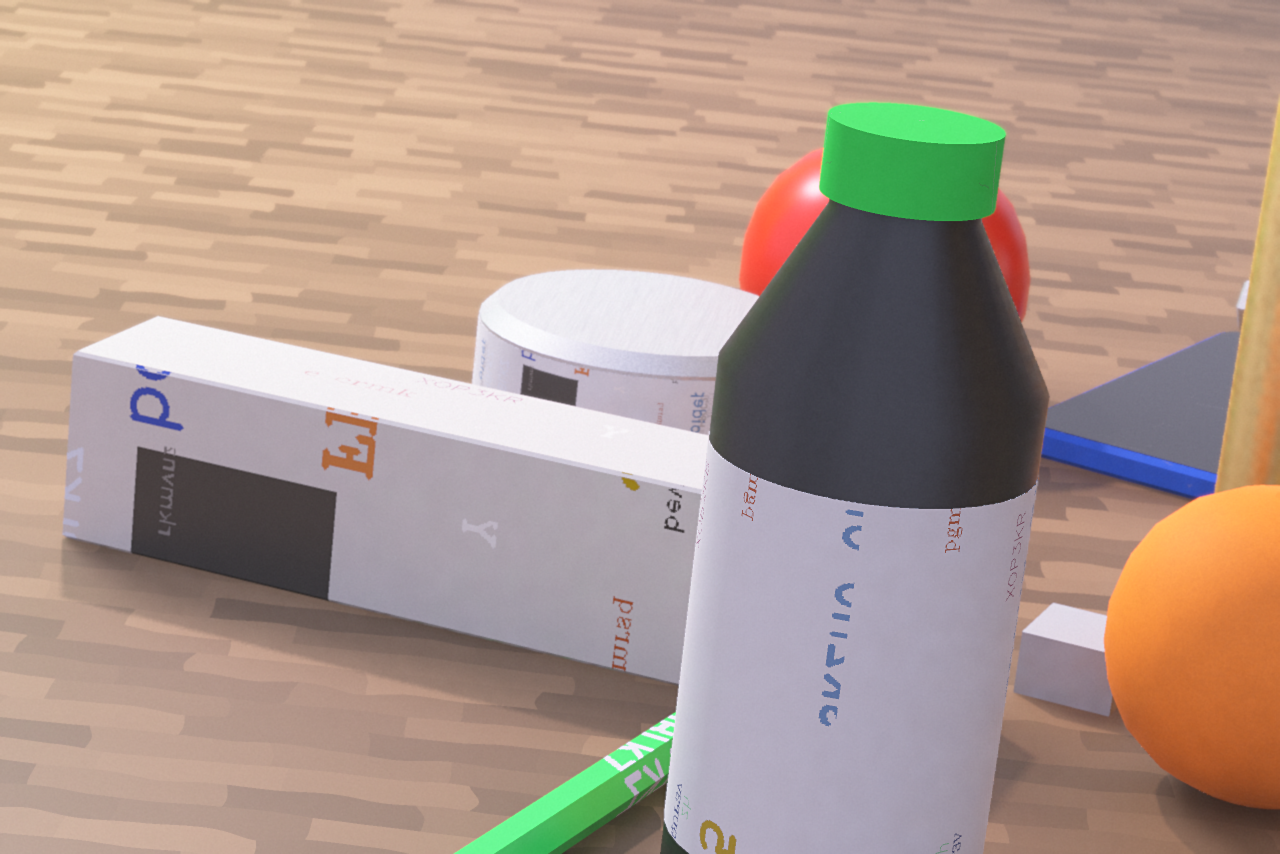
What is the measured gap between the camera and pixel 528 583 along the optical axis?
0.712m

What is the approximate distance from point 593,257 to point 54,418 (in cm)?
24.9

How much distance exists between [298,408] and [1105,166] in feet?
1.923

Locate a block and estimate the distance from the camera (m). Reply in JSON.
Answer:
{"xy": [1065, 660], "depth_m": 0.716}

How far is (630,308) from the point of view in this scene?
2.799 ft

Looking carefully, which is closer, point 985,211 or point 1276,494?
point 985,211

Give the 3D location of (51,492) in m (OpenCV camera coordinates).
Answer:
(-0.136, 0.015, 0.780)

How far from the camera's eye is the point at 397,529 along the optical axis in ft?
2.362

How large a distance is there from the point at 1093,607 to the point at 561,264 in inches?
11.53

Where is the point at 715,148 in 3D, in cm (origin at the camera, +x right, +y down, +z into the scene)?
(2.7, -9.9, 120.6)

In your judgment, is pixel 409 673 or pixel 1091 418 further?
pixel 1091 418

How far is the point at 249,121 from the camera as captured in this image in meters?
1.168

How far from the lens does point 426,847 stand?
616 millimetres

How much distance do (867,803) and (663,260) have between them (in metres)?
0.487

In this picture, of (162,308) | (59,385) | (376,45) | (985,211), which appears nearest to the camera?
(985,211)

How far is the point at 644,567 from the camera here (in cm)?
70.1

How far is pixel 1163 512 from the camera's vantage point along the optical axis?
0.854 meters

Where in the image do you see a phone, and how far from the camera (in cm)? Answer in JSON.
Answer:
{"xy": [1152, 421], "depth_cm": 90.2}

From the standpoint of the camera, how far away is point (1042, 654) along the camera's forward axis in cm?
71.8
